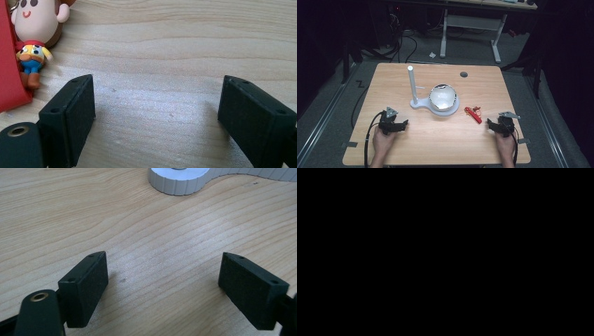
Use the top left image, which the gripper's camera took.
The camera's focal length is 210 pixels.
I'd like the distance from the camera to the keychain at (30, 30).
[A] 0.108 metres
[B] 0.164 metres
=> A
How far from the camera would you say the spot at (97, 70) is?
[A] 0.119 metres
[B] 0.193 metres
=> A
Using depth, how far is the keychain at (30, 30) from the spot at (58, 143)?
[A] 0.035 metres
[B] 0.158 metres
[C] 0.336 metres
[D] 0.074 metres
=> D
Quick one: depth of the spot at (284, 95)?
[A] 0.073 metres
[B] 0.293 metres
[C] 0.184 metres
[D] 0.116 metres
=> D
